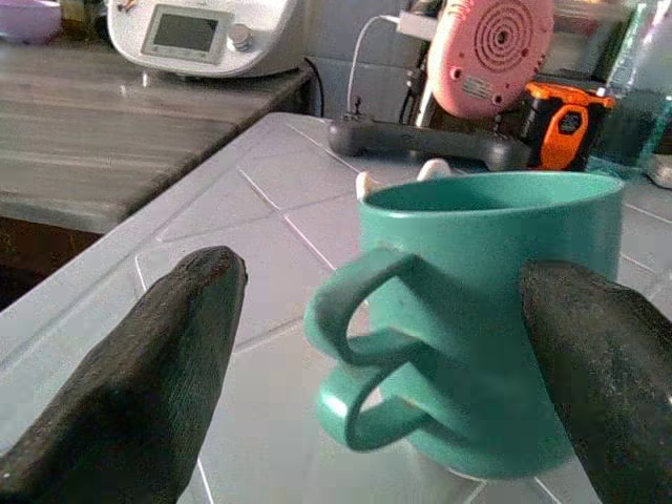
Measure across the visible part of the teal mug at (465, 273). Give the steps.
True size ≈ 11.2 cm
Edges: (425, 453), (488, 173)
Size in pixels = sqrt((488 - 425)^2 + (453 - 173)^2) = 287 px
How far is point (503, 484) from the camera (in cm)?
15.1
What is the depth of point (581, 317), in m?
0.075
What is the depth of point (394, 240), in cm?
11.6
